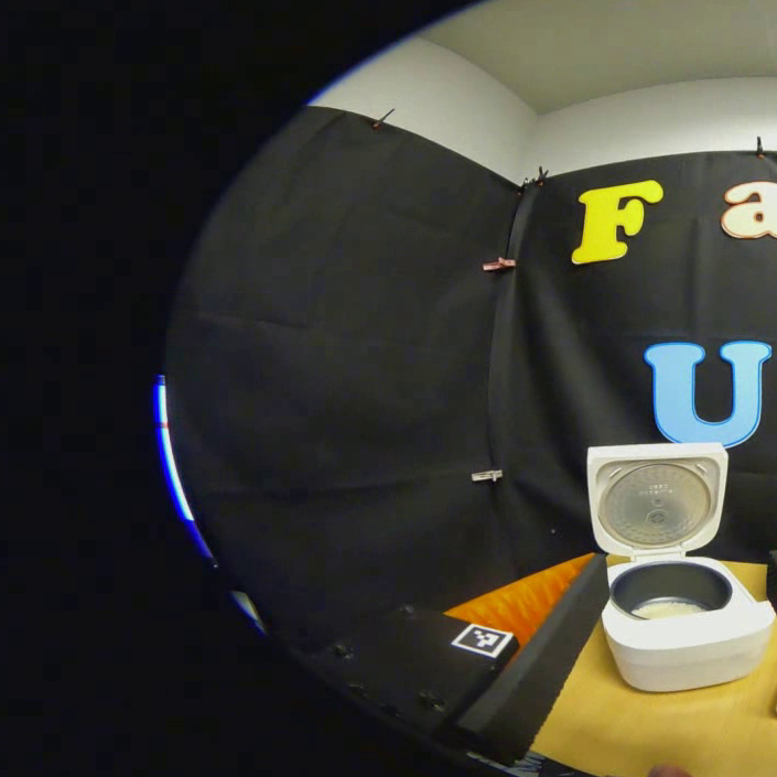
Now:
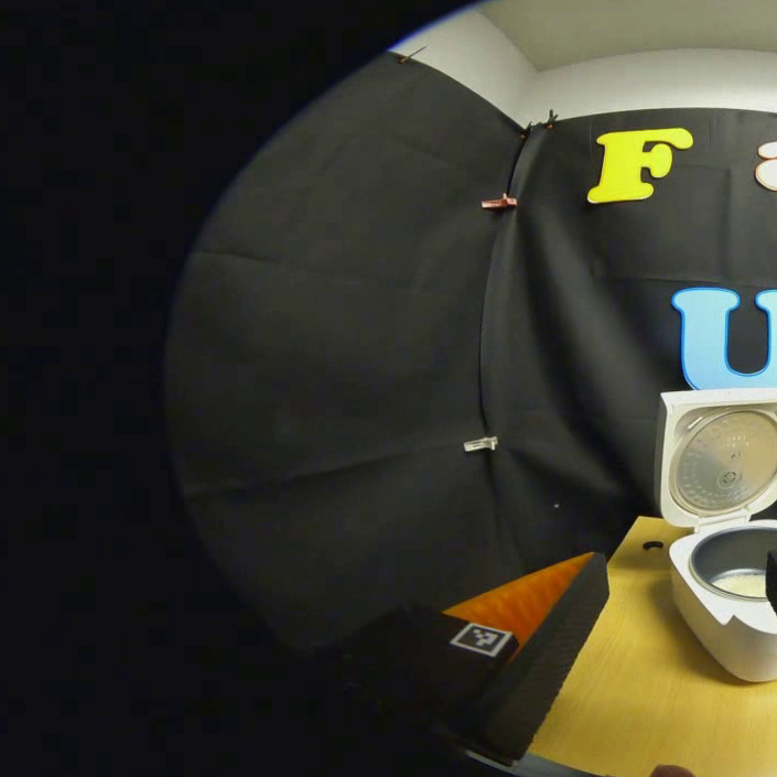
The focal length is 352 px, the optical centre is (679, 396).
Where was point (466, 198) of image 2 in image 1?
[467, 264]
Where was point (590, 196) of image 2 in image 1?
[573, 258]
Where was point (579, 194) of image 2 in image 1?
[565, 255]
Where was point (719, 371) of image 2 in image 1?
[688, 420]
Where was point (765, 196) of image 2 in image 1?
[731, 244]
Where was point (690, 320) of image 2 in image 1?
[660, 373]
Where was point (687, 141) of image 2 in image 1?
[657, 194]
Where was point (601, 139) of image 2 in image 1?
[582, 197]
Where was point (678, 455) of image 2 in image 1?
[603, 499]
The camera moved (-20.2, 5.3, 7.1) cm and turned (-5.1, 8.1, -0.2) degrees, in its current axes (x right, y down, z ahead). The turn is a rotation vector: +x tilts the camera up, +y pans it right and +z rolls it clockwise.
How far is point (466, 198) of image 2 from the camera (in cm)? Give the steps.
Same point in image 1: (467, 264)
Lens distortion: too large to triangulate
Estimated depth ~ 65.9 cm
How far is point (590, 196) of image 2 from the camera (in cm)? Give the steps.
Same point in image 1: (573, 258)
Lens distortion: too large to triangulate
Estimated depth ~ 79.7 cm
